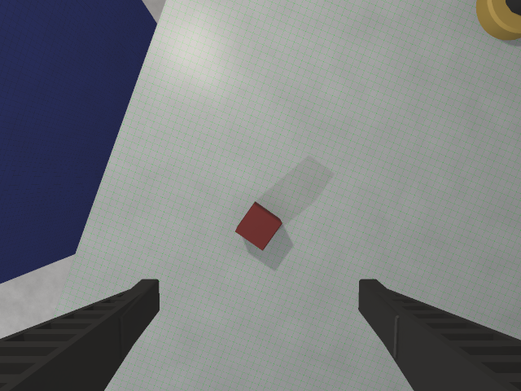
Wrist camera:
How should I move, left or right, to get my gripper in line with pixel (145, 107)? left
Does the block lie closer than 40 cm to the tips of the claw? yes
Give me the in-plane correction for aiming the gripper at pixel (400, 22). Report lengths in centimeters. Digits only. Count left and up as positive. [-18.9, +26.1]
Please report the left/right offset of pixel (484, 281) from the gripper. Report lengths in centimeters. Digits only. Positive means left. -32.0
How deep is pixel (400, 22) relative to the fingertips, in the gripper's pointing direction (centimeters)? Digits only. 24.8
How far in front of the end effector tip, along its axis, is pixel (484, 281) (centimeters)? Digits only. 24.5
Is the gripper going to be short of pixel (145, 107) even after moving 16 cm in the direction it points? yes
